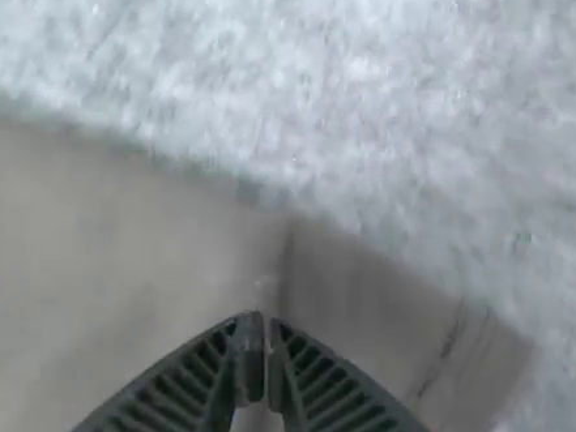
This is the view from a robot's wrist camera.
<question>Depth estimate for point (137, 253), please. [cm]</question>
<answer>It's 14.6cm away.</answer>
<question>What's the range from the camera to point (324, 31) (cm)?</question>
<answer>I'd say 14.5cm.</answer>
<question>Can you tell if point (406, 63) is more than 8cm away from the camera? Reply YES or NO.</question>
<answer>YES</answer>
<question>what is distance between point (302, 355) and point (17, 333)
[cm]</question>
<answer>~7.4cm</answer>
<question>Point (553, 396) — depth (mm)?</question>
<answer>I'd estimate 158mm.</answer>
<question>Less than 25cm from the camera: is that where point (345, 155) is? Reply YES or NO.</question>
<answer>YES</answer>
